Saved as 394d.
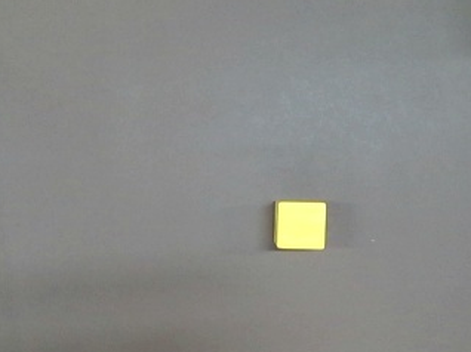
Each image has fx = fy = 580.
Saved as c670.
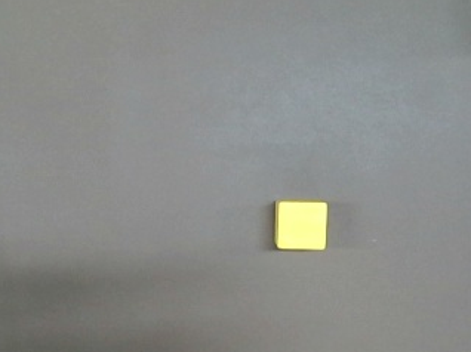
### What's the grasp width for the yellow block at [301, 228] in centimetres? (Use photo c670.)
Best guess: 6.0 centimeters.

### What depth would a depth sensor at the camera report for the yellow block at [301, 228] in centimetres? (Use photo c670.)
Approximately 61.5 centimeters.

